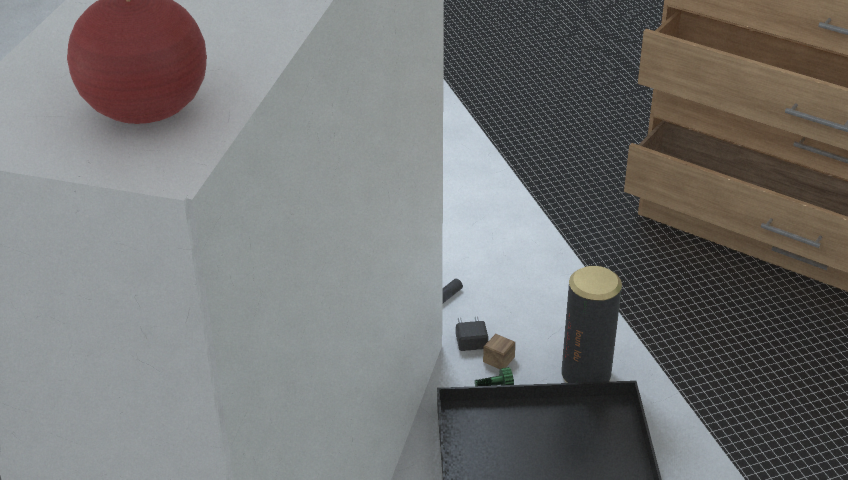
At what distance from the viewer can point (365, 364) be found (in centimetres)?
105.9

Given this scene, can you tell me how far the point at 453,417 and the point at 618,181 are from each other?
201.6 centimetres

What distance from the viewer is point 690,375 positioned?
266.5 cm

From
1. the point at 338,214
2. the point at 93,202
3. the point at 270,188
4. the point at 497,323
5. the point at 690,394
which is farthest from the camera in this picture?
the point at 690,394

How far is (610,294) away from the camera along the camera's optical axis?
1.250 meters

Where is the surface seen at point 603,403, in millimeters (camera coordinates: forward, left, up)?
(1311, -188, -171)

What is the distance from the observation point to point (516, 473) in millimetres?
1236

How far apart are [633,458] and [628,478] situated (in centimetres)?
2.7

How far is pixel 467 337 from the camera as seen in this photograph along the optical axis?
1367mm

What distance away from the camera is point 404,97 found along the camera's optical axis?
3.425ft

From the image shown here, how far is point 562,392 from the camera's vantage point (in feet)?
4.312

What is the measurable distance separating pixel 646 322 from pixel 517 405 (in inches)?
60.71

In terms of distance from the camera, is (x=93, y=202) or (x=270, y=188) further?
(x=270, y=188)

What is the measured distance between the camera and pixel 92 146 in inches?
26.93

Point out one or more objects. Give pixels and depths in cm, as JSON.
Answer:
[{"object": "charger", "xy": [471, 334], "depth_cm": 137.0}, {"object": "block", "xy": [499, 351], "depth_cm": 134.2}]

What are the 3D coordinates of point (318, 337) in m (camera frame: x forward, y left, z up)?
(0.909, 0.076, -0.071)

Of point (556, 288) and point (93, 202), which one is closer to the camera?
point (93, 202)

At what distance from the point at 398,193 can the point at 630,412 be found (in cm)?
39.2
